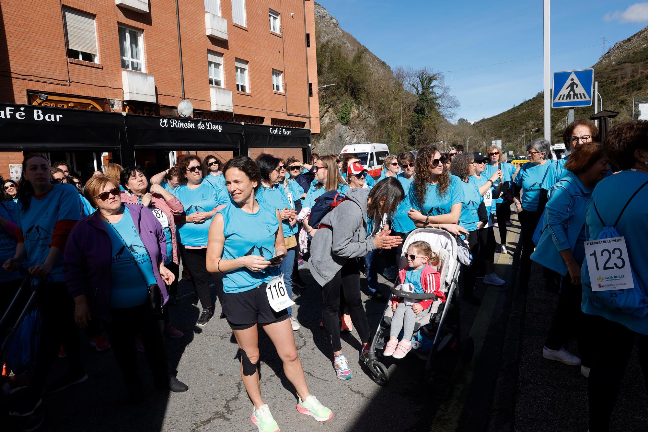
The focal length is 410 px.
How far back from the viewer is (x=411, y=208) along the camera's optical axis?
496cm

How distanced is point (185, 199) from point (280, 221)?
90.7 inches

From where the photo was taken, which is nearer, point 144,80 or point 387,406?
point 387,406

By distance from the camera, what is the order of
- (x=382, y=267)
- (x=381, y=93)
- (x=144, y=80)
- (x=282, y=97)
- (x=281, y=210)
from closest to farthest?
(x=281, y=210) → (x=382, y=267) → (x=144, y=80) → (x=282, y=97) → (x=381, y=93)

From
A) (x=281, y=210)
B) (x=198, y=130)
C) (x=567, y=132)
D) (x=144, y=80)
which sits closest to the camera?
(x=567, y=132)

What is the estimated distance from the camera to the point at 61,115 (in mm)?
7770

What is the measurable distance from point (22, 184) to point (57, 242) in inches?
25.8

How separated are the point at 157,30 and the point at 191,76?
7.58 feet

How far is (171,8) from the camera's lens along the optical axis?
57.0 ft

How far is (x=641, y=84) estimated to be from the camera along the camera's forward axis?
73.9m

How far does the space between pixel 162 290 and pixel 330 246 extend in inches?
58.2

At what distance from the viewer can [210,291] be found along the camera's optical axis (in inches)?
237

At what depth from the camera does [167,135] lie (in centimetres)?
980

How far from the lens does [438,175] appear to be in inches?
180

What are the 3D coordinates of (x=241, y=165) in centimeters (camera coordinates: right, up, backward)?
(-60, 37, -300)

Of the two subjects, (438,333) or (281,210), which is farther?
(281,210)

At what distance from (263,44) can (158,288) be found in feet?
73.3

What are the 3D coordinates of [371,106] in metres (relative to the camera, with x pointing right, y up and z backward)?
(4.60, 10.69, -40.12)

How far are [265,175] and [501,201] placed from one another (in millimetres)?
5321

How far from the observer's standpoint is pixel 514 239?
9.41 m

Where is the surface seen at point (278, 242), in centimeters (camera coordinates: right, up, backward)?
(-35, -20, -320)

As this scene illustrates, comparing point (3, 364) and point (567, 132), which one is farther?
point (567, 132)

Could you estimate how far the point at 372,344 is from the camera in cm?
356
